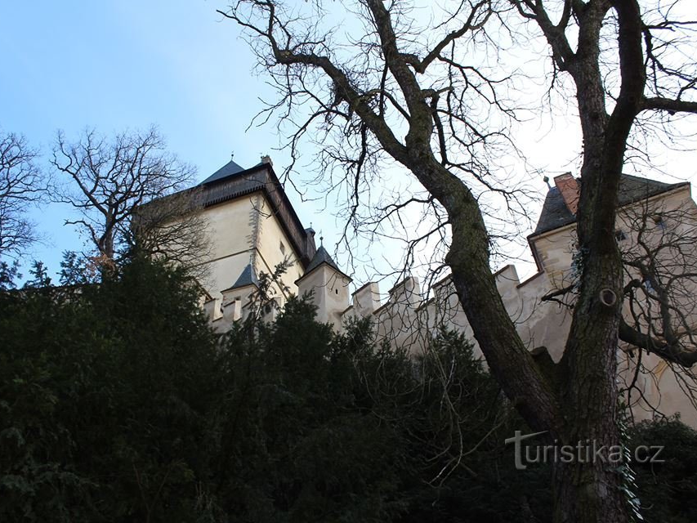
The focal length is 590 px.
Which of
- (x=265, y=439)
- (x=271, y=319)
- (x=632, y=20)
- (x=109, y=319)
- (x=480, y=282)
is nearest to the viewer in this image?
(x=632, y=20)

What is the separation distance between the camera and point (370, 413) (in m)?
7.44

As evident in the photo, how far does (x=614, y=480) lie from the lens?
2821mm

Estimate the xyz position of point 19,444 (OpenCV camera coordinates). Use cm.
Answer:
(-234, 130, 418)

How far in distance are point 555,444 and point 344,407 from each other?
4342 millimetres

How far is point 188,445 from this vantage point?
514 cm

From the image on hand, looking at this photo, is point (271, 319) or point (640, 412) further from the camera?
point (271, 319)

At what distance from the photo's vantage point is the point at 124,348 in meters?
5.83

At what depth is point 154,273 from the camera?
311 inches

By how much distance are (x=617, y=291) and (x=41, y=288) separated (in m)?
6.25

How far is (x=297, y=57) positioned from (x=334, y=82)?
53 centimetres

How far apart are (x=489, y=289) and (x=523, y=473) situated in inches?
138

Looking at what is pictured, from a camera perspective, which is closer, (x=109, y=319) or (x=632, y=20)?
(x=632, y=20)

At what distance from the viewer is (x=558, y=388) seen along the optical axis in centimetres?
322

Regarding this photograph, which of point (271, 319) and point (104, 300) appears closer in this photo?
point (104, 300)

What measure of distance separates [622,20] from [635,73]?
0.27 meters

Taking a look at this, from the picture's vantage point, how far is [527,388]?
320 cm

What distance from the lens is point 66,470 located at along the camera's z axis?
4.55 metres

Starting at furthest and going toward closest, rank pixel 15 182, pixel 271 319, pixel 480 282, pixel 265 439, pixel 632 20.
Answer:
pixel 15 182
pixel 271 319
pixel 265 439
pixel 480 282
pixel 632 20

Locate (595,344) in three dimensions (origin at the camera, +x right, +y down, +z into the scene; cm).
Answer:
(131, 44, 318)

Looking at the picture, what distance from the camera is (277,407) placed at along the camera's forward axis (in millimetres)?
6049

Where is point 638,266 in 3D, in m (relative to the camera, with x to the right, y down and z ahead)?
(2.10, 0.04, 4.34)

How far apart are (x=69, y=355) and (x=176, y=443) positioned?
1.25 m
